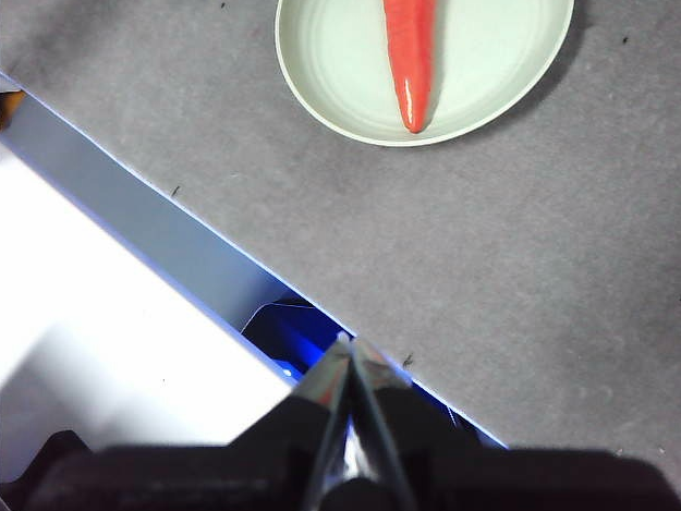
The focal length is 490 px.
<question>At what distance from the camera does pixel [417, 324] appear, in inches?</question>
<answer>12.4 inches.</answer>
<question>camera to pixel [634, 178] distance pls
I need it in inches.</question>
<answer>11.6 inches.</answer>
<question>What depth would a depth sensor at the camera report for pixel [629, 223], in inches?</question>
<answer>11.4 inches.</answer>
